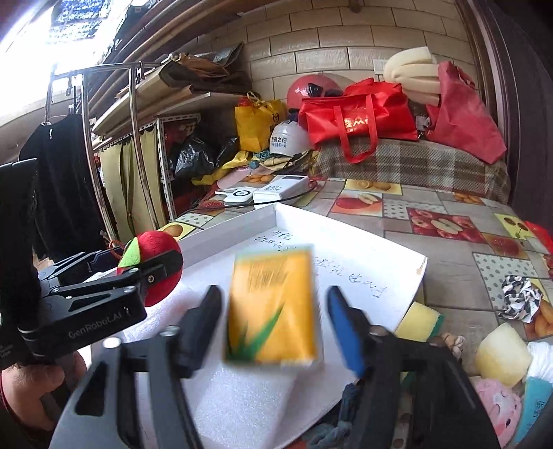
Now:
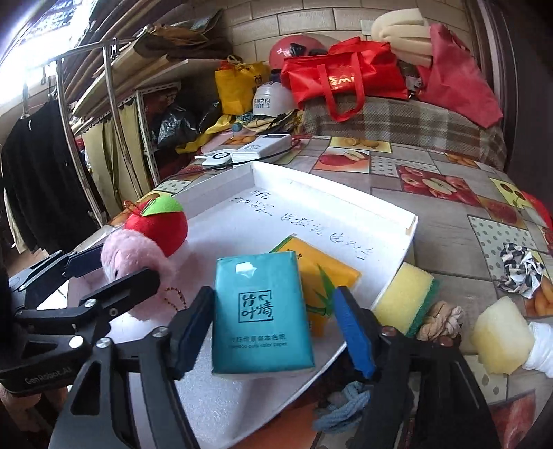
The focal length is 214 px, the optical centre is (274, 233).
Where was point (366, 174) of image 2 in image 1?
[380, 217]
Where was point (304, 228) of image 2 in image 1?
[325, 269]
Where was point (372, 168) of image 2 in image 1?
[385, 211]
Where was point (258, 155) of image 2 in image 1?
[279, 197]
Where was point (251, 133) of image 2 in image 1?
[267, 171]
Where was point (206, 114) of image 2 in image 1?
[224, 149]
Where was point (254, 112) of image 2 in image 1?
[271, 151]
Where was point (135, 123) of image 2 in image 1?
[154, 149]
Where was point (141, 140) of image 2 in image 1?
[159, 168]
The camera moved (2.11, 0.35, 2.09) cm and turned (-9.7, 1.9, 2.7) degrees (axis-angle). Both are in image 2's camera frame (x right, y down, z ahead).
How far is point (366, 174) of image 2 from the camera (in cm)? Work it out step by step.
In image 1: (380, 217)
Lens distortion: too large to triangulate
Depth by eye ≈ 33.3 cm
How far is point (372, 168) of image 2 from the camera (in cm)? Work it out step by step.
In image 1: (385, 211)
Lens distortion: too large to triangulate
Depth by eye ≈ 35.1 cm
